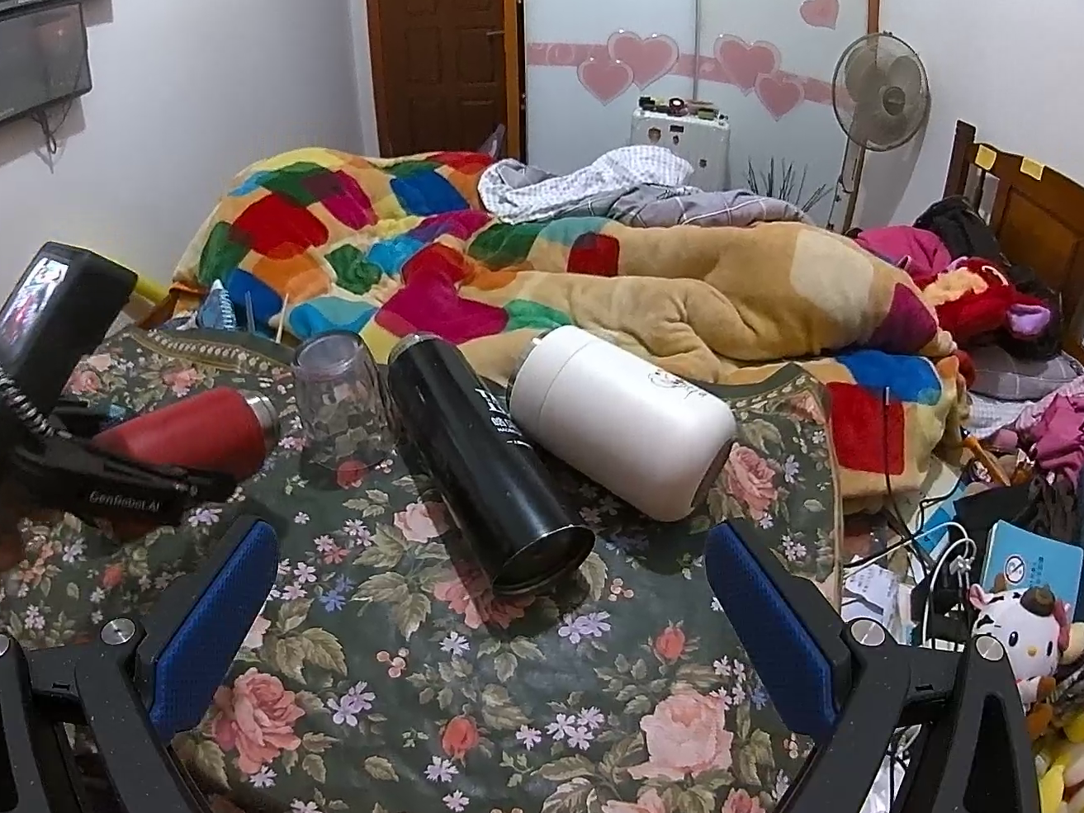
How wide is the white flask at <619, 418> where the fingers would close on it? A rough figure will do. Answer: Probably around 8 cm.
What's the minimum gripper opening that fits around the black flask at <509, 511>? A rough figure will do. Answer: That'd be about 6 cm.
